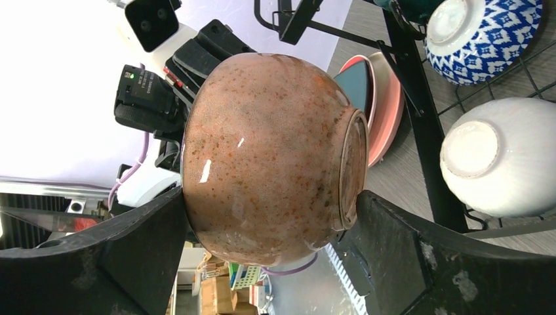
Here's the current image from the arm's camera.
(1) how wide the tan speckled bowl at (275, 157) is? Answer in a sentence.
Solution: My estimate is 9.3 centimetres.
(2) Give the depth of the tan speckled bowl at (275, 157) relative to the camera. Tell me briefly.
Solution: Looks like 11.6 centimetres.
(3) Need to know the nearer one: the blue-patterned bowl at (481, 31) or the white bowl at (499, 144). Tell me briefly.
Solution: The white bowl, I think.
